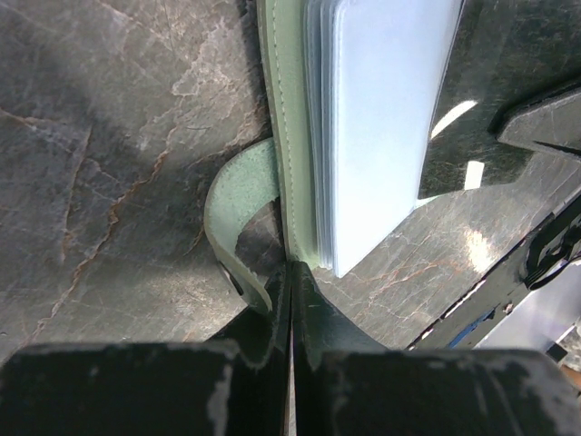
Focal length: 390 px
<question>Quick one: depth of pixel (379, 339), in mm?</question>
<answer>242 mm</answer>
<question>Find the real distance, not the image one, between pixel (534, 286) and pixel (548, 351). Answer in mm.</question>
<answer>459 mm</answer>
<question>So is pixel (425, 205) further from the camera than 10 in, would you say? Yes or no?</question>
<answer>no</answer>
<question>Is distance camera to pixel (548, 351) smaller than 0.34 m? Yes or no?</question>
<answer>no</answer>
